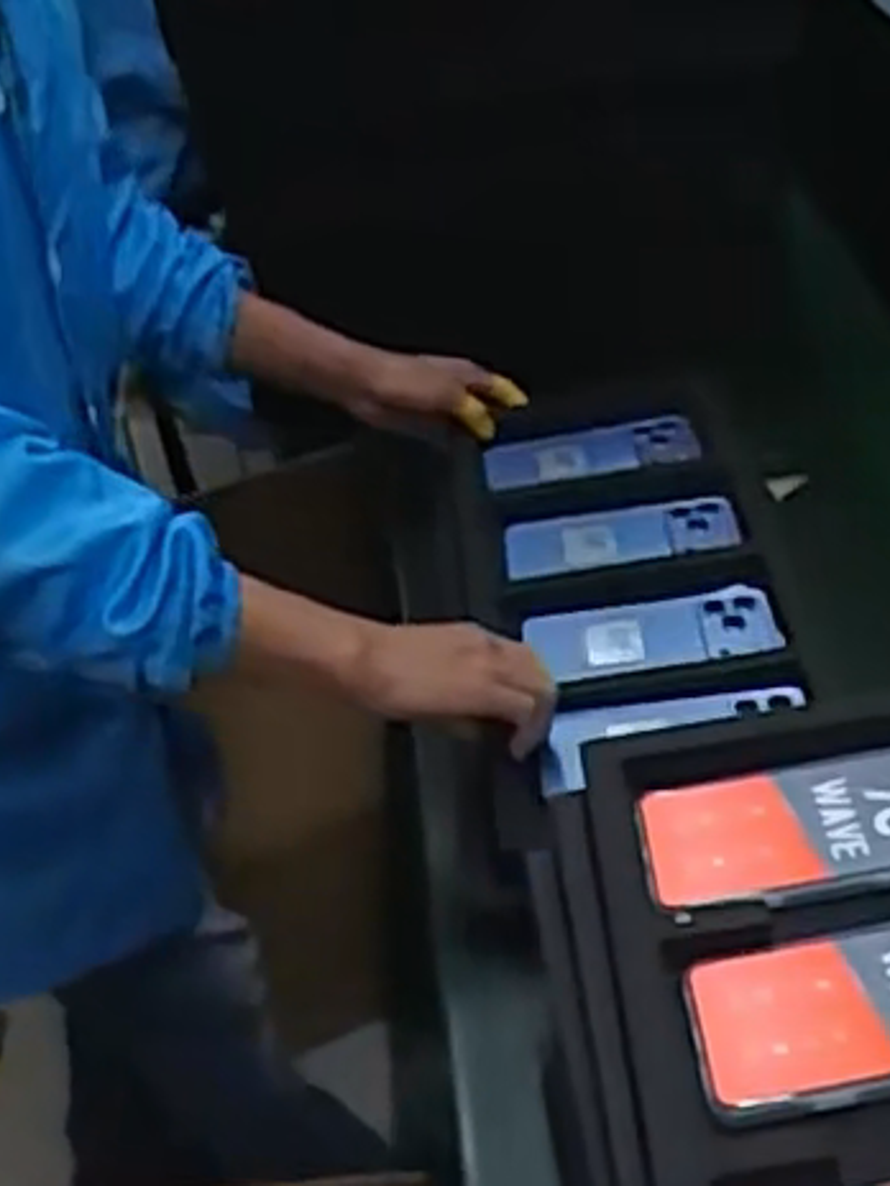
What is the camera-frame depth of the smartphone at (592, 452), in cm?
119.3
